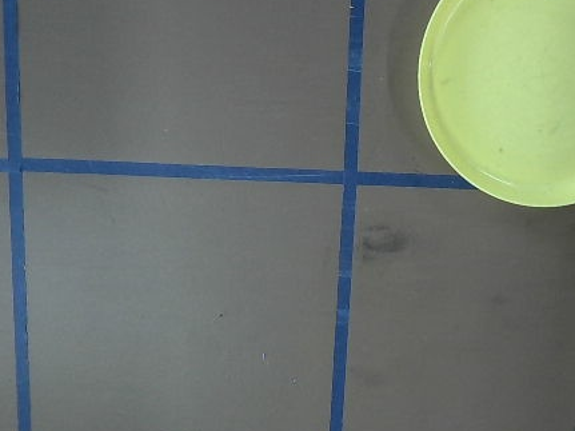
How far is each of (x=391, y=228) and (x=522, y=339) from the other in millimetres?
136

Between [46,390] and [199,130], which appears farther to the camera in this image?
[46,390]

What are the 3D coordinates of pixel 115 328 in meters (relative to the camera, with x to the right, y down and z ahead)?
(-0.132, 0.087, 0.487)

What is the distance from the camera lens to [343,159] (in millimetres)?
454

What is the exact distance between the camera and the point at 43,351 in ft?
1.618

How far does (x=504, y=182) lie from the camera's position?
1.446ft

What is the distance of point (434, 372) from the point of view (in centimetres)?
47.8

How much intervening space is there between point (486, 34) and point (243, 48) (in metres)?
0.173

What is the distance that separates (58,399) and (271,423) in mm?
168

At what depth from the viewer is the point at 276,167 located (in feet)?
1.501

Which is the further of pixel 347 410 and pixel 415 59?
pixel 347 410

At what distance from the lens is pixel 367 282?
1.537ft

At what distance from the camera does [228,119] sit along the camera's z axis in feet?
1.488

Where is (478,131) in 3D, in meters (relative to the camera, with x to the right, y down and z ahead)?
(0.139, -0.061, 0.441)

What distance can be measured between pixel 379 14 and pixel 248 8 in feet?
0.304

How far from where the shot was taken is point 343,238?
0.464 metres

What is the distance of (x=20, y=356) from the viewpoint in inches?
19.50

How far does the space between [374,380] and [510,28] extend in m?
0.283

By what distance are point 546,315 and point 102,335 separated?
1.128ft

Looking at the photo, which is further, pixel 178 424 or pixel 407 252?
pixel 178 424

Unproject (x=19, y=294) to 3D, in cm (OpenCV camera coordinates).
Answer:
(-20.3, 6.0, 48.6)
